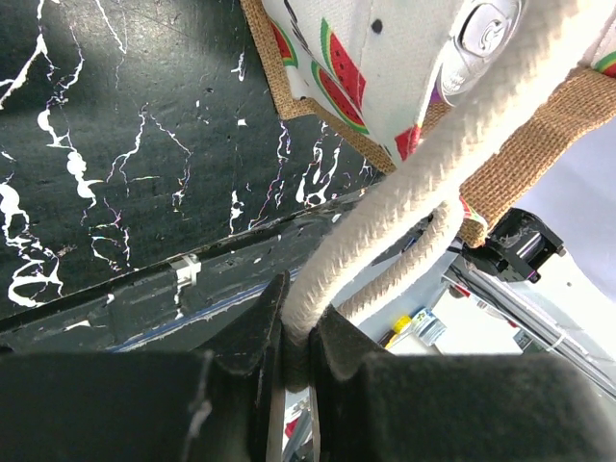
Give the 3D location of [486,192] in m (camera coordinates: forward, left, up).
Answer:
(0.170, -0.084, 0.018)

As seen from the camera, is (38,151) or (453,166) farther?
(38,151)

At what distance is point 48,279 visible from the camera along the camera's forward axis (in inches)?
8.60

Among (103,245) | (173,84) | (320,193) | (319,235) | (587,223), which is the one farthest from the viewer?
(587,223)

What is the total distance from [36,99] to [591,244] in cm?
82.0

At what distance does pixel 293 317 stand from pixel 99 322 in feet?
0.765

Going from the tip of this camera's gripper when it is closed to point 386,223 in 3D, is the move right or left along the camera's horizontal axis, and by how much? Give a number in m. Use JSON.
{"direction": "right", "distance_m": 0.018}

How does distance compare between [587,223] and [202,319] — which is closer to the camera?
[202,319]

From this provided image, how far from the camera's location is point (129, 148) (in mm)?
201

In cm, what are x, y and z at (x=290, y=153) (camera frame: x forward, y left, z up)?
(28.2, 0.8, 6.0)

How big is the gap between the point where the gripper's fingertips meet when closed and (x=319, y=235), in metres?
0.242

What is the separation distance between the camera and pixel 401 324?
2.793 feet

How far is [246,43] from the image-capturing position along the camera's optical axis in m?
0.206

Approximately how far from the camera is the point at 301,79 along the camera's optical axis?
0.223m

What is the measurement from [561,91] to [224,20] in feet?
0.589

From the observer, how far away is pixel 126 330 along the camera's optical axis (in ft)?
0.964

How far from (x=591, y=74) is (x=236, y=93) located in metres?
0.191

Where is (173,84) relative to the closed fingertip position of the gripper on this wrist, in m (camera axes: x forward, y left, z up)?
(0.045, 0.064, 0.096)

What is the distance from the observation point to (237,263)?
0.332 m

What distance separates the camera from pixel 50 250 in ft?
0.683

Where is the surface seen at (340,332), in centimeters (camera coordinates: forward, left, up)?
(8.7, -0.9, -2.3)

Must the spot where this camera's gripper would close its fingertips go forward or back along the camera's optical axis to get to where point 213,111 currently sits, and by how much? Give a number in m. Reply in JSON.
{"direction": "forward", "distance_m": 0.069}

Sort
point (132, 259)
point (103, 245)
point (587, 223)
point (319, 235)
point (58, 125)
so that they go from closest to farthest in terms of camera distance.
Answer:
point (58, 125) < point (103, 245) < point (132, 259) < point (319, 235) < point (587, 223)

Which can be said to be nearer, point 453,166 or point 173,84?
point 453,166

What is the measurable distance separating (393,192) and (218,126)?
0.590ft

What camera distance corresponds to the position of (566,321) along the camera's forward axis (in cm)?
43.9

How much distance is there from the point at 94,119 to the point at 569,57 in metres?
0.190
